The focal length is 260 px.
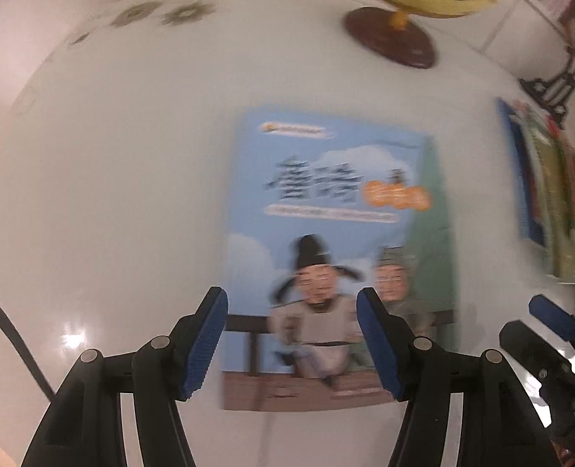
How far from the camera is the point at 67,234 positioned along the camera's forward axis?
15.5 cm

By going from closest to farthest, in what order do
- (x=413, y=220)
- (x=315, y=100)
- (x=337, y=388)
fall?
1. (x=337, y=388)
2. (x=413, y=220)
3. (x=315, y=100)

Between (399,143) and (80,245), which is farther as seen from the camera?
(399,143)

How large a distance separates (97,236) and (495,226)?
13.55 inches

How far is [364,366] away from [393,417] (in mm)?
53

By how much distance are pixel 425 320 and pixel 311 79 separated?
0.23m

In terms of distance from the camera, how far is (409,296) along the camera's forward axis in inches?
6.49

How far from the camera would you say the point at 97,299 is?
0.477ft

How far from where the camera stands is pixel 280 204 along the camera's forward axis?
0.17 metres

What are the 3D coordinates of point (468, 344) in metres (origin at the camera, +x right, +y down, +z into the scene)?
(0.145, 0.091, 0.158)

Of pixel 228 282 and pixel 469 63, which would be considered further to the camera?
pixel 469 63

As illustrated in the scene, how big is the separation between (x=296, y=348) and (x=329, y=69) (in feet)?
0.81

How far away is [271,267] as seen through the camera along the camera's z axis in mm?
163

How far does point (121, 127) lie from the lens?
184 mm

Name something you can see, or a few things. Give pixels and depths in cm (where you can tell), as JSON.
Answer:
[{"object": "white table", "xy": [103, 196], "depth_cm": 16.6}, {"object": "blue book", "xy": [334, 218], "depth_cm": 17.6}, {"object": "black iron stand", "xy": [558, 83]}]

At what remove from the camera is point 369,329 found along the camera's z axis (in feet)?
0.29

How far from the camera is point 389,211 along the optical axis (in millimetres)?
181

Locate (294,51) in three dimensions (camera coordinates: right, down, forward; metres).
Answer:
(0.006, -0.191, 0.224)
